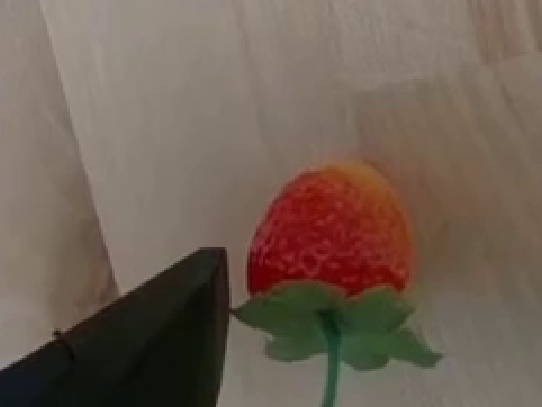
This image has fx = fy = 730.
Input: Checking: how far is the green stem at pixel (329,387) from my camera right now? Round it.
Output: 4 inches.
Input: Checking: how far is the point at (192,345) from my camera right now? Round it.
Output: 3 inches.
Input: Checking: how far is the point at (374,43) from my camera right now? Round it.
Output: 4 inches.
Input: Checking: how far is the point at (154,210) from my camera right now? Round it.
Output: 5 inches.
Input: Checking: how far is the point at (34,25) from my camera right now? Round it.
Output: 5 inches.
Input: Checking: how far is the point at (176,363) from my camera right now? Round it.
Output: 3 inches.
